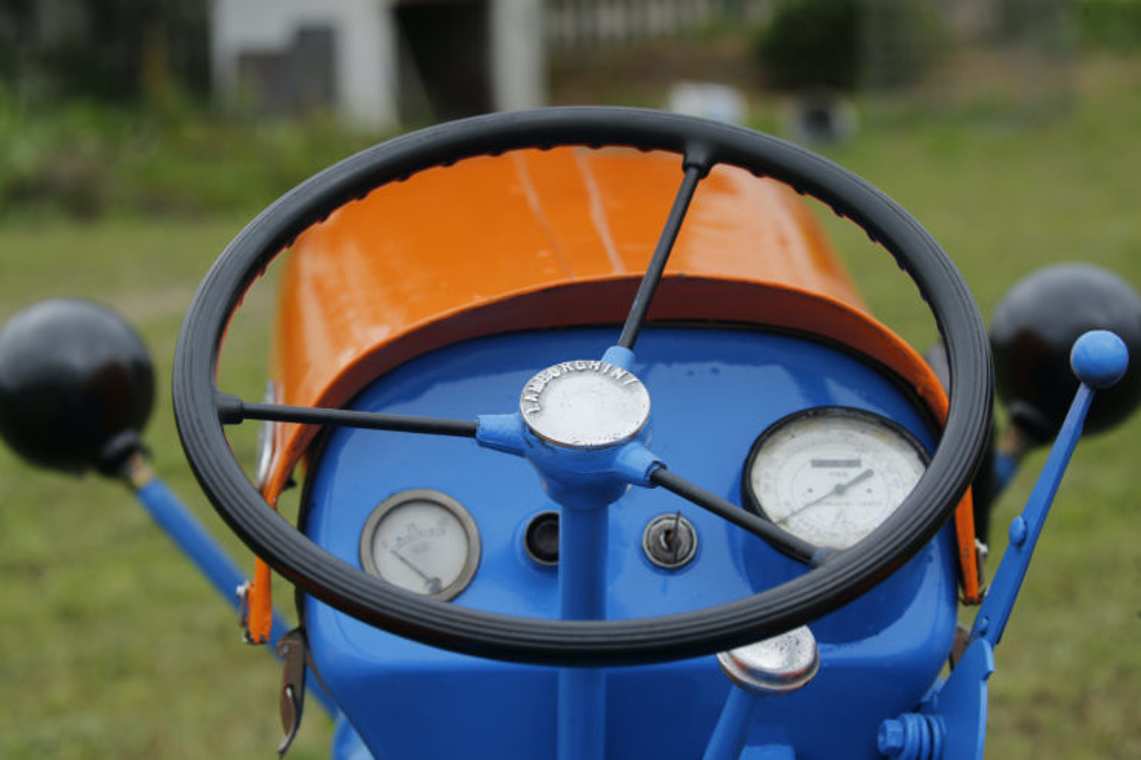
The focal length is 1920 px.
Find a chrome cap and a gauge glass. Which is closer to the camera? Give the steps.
Chrome cap: pixel (585, 404), depth: about 93.5 cm
Gauge glass: pixel (831, 474), depth: about 112.3 cm
Depths: 93.5 < 112.3
Answer: chrome cap
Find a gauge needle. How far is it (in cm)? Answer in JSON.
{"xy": [830, 494], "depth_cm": 111.8}
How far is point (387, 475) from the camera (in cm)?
115.1
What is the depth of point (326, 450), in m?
1.17
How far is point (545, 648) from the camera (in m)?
0.89
